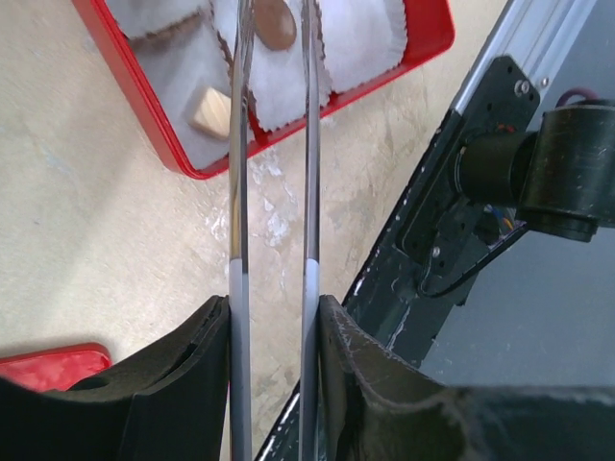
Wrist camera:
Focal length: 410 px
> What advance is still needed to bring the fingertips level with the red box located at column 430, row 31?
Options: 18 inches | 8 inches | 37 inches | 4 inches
8 inches
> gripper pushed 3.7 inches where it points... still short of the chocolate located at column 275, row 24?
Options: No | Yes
Yes
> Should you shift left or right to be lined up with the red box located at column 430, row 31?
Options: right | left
right
